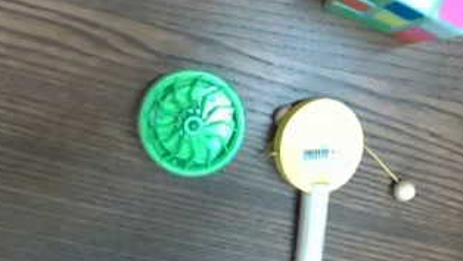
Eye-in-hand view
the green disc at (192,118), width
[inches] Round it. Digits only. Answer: 2
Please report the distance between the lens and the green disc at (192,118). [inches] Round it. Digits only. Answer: 9
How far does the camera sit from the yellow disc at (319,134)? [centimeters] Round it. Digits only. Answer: 25
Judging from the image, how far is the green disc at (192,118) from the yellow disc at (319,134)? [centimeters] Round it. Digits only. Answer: 7
